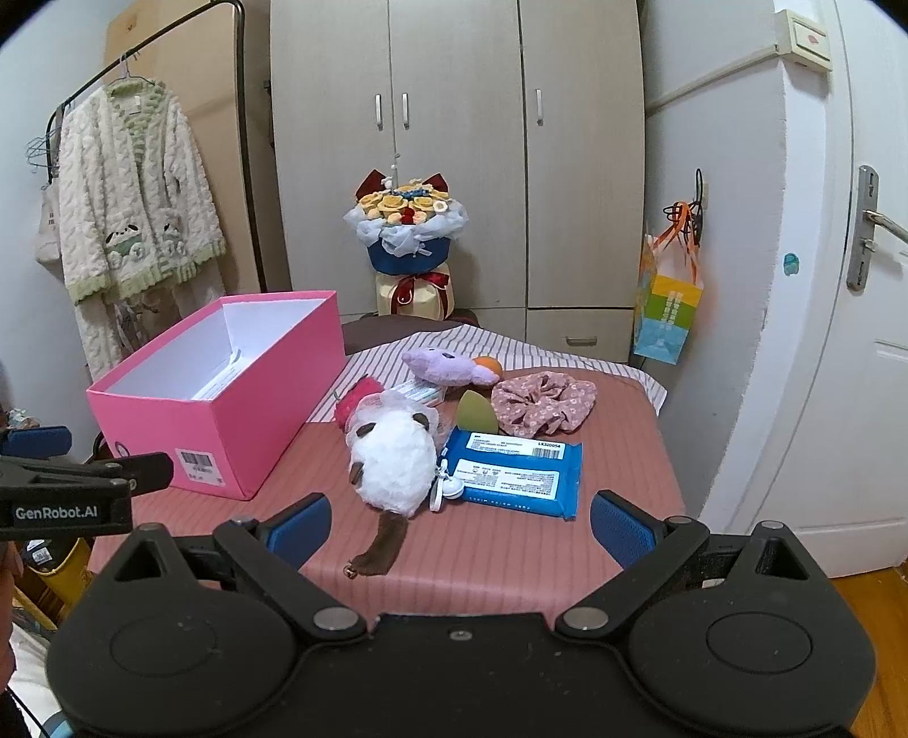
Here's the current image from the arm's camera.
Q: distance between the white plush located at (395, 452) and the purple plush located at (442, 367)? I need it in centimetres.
around 16.4 cm
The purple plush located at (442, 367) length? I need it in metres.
around 0.109 m
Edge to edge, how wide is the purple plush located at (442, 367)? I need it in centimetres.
around 3.8 cm
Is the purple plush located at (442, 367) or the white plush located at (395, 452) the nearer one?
the white plush
